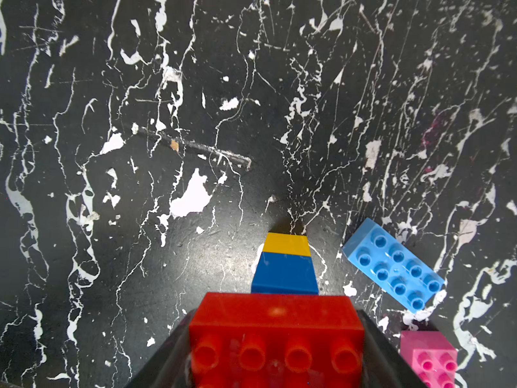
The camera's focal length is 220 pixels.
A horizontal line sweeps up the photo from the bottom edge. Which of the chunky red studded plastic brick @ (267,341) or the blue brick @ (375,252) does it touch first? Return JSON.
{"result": "the chunky red studded plastic brick"}
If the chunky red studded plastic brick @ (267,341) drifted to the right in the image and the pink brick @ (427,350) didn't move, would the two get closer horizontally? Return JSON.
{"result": "yes"}
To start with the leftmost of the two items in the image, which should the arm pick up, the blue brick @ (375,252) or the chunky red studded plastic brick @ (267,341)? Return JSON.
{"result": "the chunky red studded plastic brick"}
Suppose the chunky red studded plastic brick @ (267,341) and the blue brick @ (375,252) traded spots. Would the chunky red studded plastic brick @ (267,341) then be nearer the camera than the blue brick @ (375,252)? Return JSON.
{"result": "no"}
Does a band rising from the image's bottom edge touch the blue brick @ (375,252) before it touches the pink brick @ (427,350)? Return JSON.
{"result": "no"}
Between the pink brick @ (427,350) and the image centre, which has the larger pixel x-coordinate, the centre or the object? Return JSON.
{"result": "the object"}
